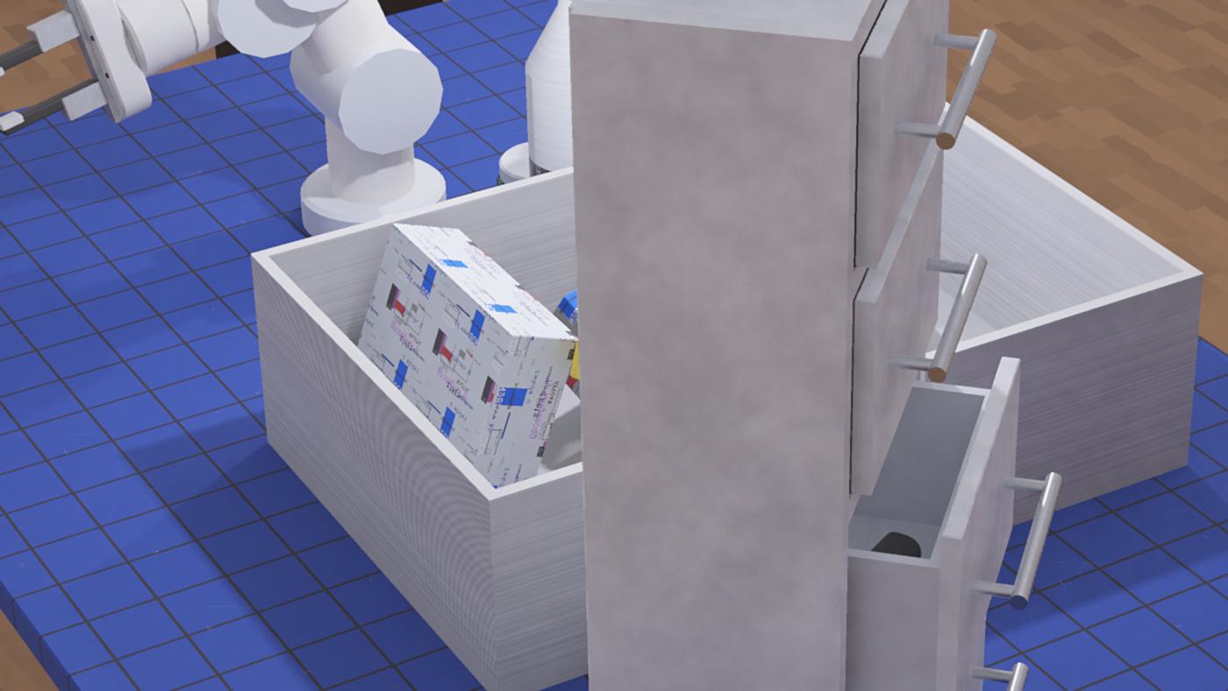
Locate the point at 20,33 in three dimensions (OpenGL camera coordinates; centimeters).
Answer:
(-91.3, 48.0, -489.5)

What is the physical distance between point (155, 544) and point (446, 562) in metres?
0.281

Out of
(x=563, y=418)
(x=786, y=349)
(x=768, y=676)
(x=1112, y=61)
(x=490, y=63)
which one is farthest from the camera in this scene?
(x=1112, y=61)

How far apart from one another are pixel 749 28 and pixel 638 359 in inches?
8.73

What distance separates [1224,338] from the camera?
4027 mm

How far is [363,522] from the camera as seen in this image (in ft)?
7.769

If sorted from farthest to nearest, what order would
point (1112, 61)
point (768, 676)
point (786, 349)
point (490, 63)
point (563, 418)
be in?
point (1112, 61), point (490, 63), point (563, 418), point (768, 676), point (786, 349)

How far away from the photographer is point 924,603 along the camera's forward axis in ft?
6.169

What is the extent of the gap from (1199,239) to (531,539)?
226.4 centimetres

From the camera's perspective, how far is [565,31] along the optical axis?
99.55 inches

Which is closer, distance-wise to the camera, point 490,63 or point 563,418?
point 563,418

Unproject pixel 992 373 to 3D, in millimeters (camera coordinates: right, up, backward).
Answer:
(275, -20, -2313)

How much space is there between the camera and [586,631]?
222.8cm

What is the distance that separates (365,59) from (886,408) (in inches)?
37.60

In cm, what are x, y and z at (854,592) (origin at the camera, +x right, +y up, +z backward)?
(14.3, -14.7, -189.0)

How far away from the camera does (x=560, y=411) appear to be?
254.4 centimetres

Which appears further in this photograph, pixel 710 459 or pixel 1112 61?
pixel 1112 61

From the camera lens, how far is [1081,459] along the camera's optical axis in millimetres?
2400

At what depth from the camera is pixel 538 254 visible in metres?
2.558

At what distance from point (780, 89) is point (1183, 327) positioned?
2.550ft

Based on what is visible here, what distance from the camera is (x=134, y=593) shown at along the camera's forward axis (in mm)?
2343

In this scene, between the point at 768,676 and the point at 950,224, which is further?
the point at 950,224

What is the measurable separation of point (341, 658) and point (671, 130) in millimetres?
671
